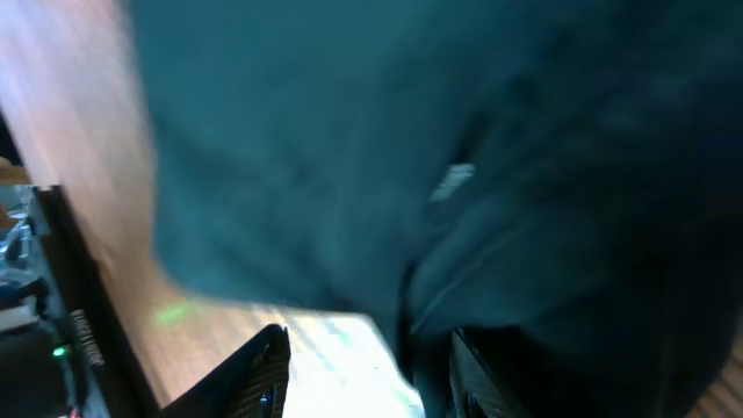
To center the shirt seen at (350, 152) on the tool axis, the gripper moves 6 mm left and 35 mm up.
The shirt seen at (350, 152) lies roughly 63 mm from the fingertips.
